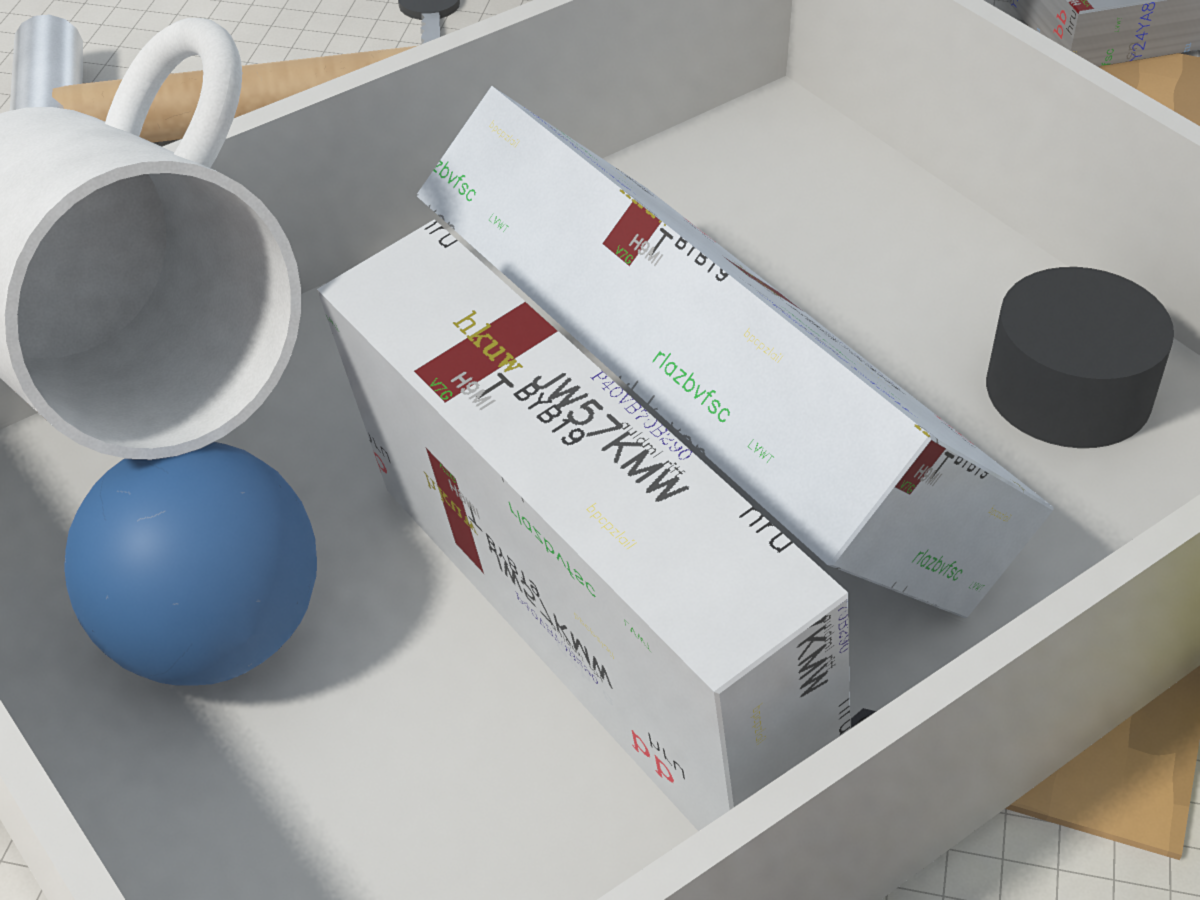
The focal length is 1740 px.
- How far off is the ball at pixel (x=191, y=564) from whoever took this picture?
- approx. 44.1 cm
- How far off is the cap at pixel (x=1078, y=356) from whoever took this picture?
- approx. 53.4 cm
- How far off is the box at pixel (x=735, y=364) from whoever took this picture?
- approx. 45.6 cm
